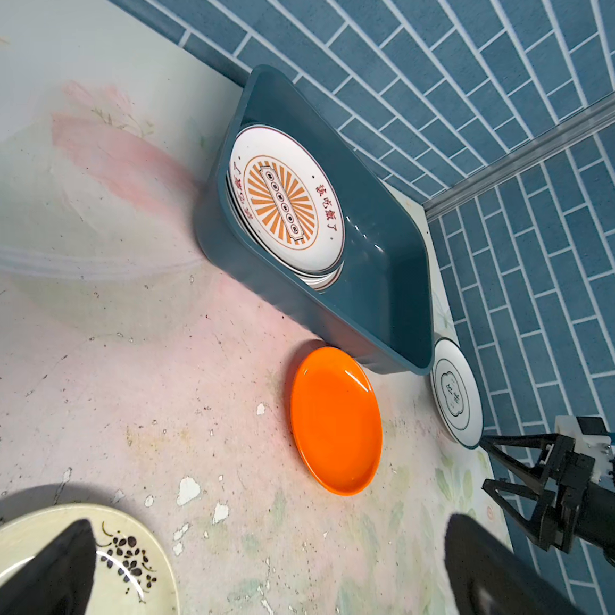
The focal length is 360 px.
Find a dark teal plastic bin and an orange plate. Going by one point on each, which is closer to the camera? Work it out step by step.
Dark teal plastic bin: at (369, 314), depth ≈ 52.4 cm
Orange plate: at (333, 405), depth ≈ 41.7 cm
Compare the depths: 41.7 < 52.4
Answer: orange plate
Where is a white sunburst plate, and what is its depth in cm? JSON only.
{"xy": [284, 194], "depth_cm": 41.3}
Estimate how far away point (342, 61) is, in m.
0.500
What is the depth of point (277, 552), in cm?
32.4
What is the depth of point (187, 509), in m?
0.282
